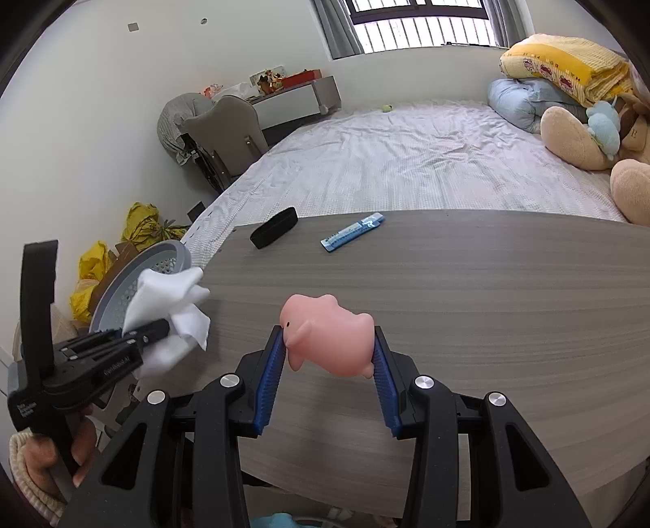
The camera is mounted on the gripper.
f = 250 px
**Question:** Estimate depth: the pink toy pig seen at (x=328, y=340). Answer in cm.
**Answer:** 10.0

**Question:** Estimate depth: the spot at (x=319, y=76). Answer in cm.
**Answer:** 123.1

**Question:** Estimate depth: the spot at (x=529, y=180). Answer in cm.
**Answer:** 41.9

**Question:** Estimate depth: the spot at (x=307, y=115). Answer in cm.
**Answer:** 119.4

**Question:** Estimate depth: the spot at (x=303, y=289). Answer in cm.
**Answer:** 25.6

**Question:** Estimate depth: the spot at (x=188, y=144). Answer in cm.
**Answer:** 121.2

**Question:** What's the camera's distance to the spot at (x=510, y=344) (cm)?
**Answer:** 14.9

